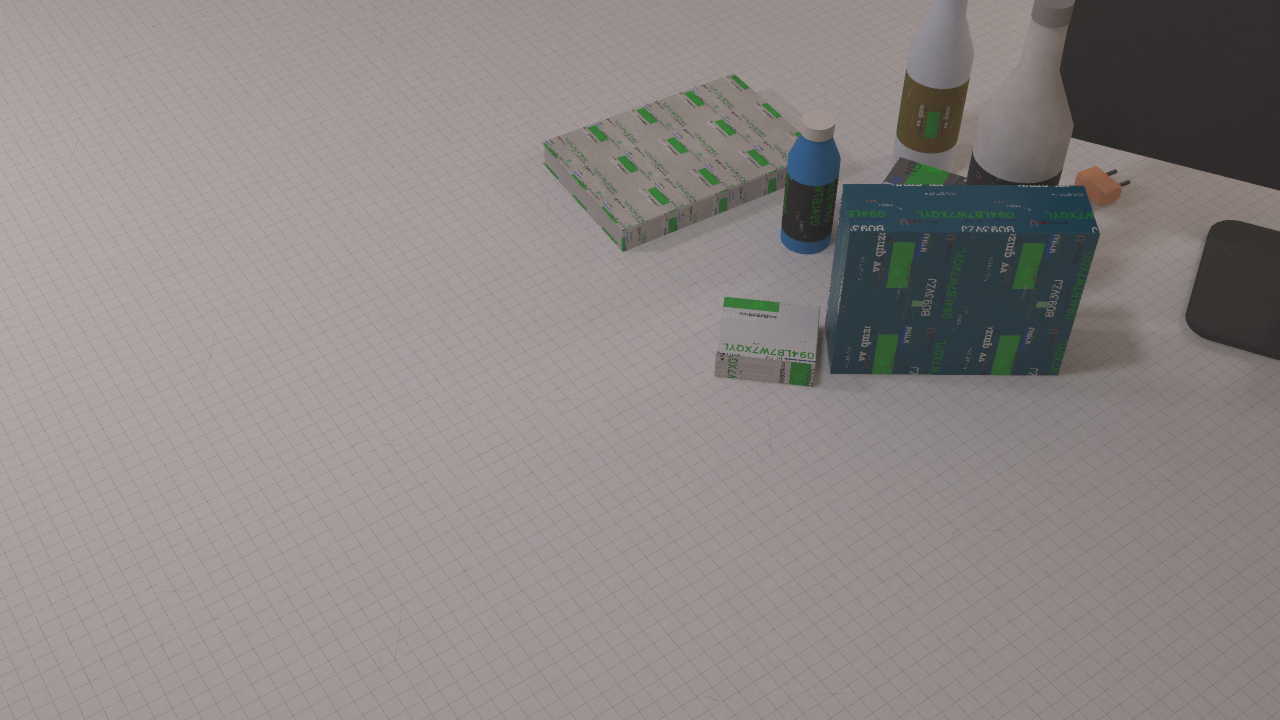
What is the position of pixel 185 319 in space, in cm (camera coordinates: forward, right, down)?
(130.7, -40.6, -3.6)

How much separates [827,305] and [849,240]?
13.9cm

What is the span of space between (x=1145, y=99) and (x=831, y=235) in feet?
1.000

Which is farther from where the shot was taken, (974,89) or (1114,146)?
(974,89)

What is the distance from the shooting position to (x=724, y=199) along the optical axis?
4.602 feet

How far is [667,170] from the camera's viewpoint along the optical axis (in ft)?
4.646

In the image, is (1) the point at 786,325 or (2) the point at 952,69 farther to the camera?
(2) the point at 952,69

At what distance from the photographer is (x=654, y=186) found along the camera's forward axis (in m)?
1.399

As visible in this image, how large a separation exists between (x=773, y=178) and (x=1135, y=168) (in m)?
0.369

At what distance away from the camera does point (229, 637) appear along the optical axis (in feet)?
3.518

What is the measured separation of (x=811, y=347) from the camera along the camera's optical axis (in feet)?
4.077

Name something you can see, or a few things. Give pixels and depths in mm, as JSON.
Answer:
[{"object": "bottle", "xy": [811, 185], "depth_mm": 1312}]

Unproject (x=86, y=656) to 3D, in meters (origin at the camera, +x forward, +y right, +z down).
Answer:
(1.060, -0.401, 0.215)

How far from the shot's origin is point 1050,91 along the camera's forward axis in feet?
3.824

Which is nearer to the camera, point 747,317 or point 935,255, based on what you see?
point 935,255

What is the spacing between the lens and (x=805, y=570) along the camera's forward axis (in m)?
1.116

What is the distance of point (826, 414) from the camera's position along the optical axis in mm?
1229

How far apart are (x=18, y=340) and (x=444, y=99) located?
49.7 cm
